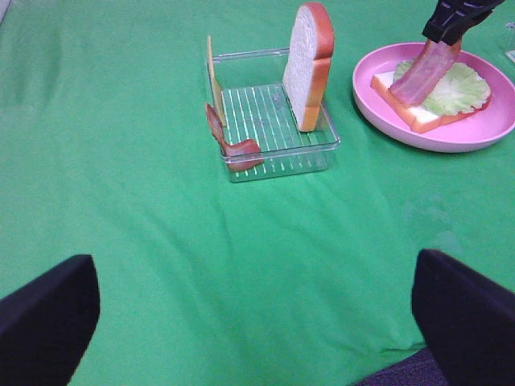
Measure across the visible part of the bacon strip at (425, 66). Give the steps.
Actual span ≈ 3.8 cm
Endpoints: (416, 59), (440, 78)
Span in pixels = √((440 - 416)² + (78 - 59)²) = 31 px
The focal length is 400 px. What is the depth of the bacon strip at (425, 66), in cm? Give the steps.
Depth = focal length × actual span / span in pixels = 400 × 3.8 / 31 = 49.0 cm
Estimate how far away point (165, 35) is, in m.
0.669
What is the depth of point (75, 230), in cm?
42.6
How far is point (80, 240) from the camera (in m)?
0.418
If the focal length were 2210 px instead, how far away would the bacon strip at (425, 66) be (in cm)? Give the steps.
Depth = focal length × actual span / span in pixels = 2210 × 3.8 / 31 = 270.9 cm
